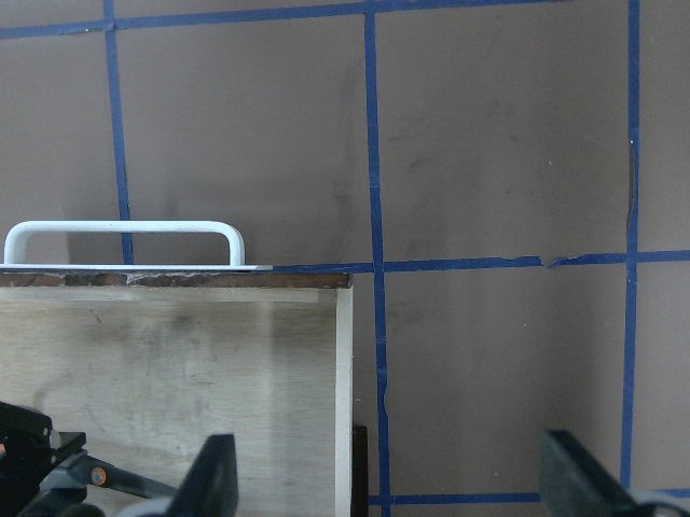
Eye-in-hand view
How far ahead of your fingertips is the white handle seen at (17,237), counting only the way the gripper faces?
19.4 centimetres ahead.
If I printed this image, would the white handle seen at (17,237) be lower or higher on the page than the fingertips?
The white handle seen at (17,237) is higher in the image.
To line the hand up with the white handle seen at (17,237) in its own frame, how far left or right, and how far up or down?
Go 24.3 centimetres to the left and 5.6 centimetres up.
